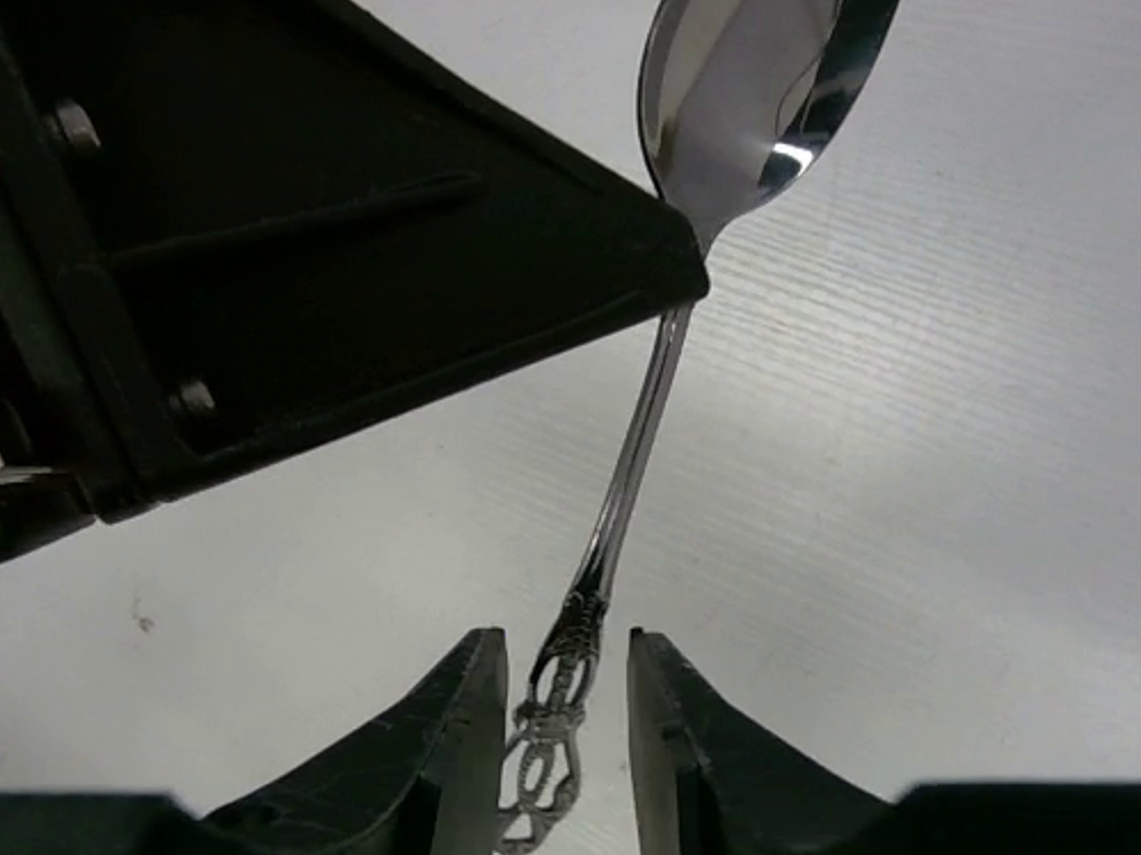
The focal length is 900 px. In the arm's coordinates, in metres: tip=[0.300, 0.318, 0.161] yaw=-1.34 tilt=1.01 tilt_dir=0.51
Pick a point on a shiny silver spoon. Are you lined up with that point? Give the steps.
Shiny silver spoon: at (757, 65)
Where the gripper would land, going straight down: (767, 630)
Offset right in the picture ≈ 0.040 m
Offset up in the picture ≈ 0.078 m
Picture right, in the arm's axes = (cos(yaw), sin(yaw)) = (cos(-1.34), sin(-1.34)) = (0.229, -0.973)
Picture up, in the arm's axes = (-sin(yaw), cos(yaw)) = (0.973, 0.229)
Move = offset right × picture right + offset up × picture up = 0.040 × (0.229, -0.973) + 0.078 × (0.973, 0.229) = (0.085, -0.021) m
Goal = tip + move = (0.300, 0.318) + (0.085, -0.021) = (0.385, 0.297) m
Length of the move = √(0.085² + (-0.021)²) = 0.088 m
Lined up (within 0.02 m)? 0.088 ≥ 0.02, so no
